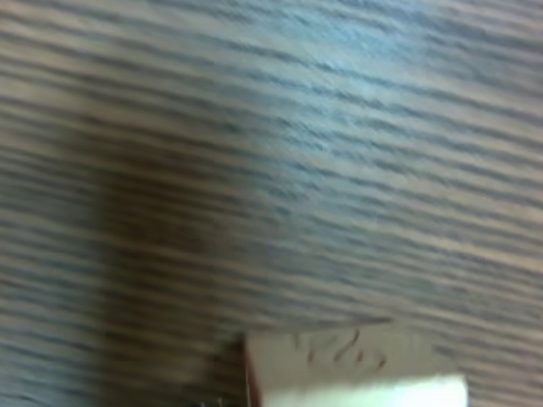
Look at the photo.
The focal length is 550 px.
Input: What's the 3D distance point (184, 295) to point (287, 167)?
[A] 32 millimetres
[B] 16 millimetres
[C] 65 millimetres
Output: A
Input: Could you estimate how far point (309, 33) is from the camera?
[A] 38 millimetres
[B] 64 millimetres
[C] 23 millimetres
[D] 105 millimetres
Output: D
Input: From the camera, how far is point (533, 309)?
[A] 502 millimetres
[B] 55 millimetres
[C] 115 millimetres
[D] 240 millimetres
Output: C
